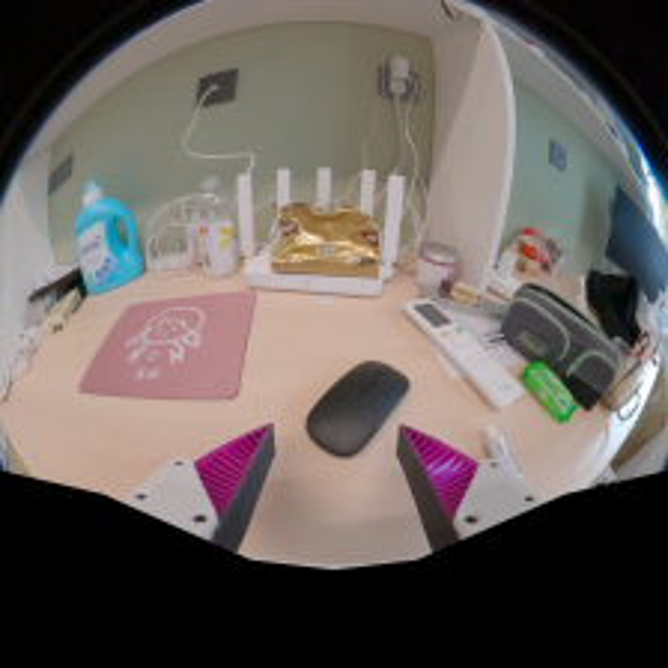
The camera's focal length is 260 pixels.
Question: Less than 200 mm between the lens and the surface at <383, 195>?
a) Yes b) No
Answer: b) No

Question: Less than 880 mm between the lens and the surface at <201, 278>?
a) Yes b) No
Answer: a) Yes

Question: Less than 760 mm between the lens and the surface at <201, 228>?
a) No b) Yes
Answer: b) Yes

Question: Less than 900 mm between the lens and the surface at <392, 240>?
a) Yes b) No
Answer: a) Yes

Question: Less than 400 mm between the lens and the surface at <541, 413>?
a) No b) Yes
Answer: b) Yes

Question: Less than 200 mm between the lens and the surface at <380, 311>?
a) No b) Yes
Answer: a) No

